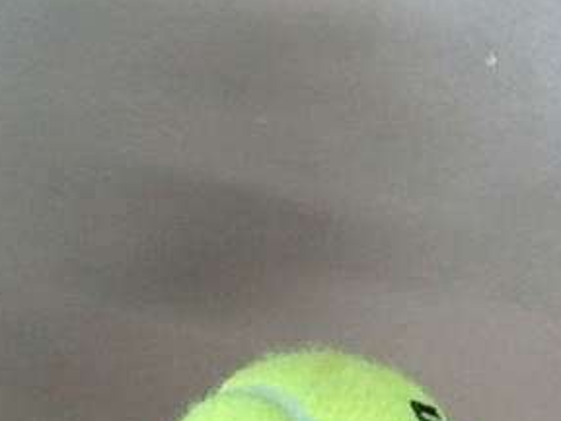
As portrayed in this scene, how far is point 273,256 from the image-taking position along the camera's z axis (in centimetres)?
37.1

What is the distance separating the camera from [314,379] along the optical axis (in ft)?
0.46

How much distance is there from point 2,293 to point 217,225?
0.12 metres

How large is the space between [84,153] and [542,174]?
0.22m

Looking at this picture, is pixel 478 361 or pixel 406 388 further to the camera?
pixel 478 361

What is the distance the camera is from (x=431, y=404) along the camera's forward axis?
0.15m

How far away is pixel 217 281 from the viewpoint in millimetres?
379

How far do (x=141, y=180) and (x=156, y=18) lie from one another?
77 mm

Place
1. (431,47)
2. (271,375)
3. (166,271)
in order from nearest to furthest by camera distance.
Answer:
(271,375) < (431,47) < (166,271)

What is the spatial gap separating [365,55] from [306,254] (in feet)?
0.32

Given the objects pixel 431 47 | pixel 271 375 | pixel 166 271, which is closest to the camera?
pixel 271 375

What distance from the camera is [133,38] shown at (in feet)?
1.18

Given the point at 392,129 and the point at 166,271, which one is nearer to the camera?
the point at 392,129

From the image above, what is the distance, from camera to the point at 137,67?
1.193 ft

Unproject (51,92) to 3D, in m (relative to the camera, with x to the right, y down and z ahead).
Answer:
(-0.108, -0.056, 0.375)

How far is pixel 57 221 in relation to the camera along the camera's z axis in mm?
389

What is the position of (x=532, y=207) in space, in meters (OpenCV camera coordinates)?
(0.117, -0.001, 0.340)

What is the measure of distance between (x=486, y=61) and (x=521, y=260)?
9.4 cm

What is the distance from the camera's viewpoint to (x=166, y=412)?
1.315ft

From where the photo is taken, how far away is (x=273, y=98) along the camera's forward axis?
1.161 feet

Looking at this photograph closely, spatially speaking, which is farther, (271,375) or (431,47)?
(431,47)

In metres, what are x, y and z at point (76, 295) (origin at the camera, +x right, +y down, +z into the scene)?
(-0.102, 0.043, 0.396)

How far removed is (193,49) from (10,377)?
0.20 metres
